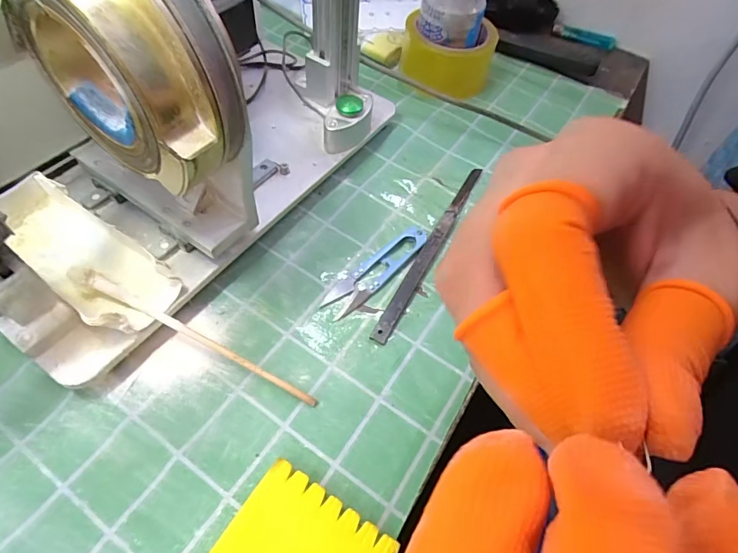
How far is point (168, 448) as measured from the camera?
0.830 ft

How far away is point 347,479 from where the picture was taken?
0.835 feet

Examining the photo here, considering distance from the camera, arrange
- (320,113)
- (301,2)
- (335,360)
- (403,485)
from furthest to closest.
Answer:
(301,2), (320,113), (335,360), (403,485)

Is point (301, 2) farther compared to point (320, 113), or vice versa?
point (301, 2)

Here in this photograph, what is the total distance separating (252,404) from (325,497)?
2.88 inches

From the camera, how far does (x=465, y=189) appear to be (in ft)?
1.28

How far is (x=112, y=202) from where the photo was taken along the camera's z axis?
0.32 m

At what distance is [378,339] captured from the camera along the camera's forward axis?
0.995 ft

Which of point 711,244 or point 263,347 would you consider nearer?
point 711,244

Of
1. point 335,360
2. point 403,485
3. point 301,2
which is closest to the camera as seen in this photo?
point 403,485

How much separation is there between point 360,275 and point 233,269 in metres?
0.10

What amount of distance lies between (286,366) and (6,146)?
24.8 cm

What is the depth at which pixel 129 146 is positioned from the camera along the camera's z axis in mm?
220

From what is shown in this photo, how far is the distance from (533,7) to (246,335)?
520 millimetres

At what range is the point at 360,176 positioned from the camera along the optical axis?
390 millimetres

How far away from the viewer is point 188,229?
0.29 m

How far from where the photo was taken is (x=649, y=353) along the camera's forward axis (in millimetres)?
95

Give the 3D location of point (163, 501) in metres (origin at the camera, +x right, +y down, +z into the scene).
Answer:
(-0.113, 0.124, 0.240)

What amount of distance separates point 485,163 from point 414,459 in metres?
0.28

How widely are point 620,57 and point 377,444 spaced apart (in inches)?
21.75

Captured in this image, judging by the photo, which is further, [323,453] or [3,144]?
[3,144]

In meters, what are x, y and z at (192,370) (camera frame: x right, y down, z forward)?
(-0.114, 0.061, 0.282)

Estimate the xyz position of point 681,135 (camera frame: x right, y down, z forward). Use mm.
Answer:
(399, -180, 557)
